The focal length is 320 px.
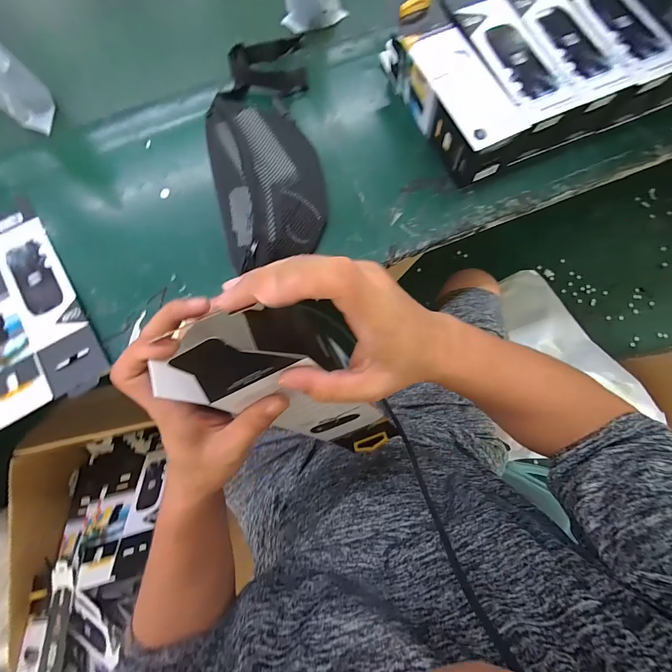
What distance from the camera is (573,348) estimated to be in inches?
36.28

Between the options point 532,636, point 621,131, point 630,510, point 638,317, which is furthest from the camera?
point 638,317

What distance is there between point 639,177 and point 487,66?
134.7 cm

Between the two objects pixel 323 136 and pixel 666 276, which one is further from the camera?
pixel 666 276

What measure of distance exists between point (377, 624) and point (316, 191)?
47.9 cm

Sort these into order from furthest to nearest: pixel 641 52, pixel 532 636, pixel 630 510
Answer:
1. pixel 641 52
2. pixel 630 510
3. pixel 532 636

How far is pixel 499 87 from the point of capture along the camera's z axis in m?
0.410

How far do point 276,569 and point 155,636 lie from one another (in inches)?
4.58

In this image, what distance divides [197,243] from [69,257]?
18.4 cm

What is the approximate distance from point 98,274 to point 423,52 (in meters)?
0.544

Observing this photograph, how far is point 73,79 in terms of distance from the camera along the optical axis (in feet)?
3.457

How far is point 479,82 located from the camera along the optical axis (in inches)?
16.33

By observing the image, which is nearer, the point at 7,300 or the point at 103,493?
the point at 7,300

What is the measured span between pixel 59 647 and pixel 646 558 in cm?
94.7

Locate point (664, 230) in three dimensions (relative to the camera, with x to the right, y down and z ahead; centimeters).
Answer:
(129.8, -41.8, 126.2)

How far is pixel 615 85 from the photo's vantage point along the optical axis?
404 millimetres

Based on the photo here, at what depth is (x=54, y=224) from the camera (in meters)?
0.476

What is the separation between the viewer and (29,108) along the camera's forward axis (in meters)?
0.508

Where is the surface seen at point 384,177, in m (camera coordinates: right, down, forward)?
(0.073, -0.240, 0.483)

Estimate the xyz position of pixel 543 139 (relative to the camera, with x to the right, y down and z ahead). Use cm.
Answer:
(28.2, -26.7, 43.4)

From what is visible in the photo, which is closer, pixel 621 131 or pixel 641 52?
pixel 641 52

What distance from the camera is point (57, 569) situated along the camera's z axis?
2.169 ft

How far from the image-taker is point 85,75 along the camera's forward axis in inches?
42.95
